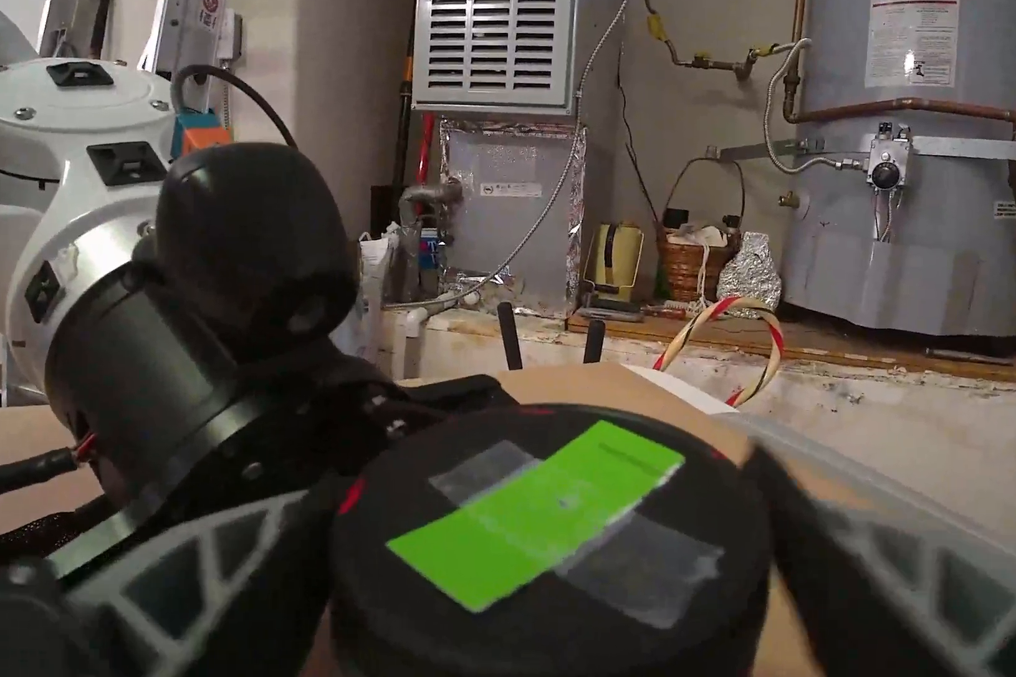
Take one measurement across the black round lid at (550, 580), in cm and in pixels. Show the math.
True size ~ 6.3 cm
Edges: (333, 580), (766, 580)
Apparent size = 766 - 333 = 433 px
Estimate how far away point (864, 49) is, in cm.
127.6
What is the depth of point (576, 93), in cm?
123.6
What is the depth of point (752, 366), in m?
1.215
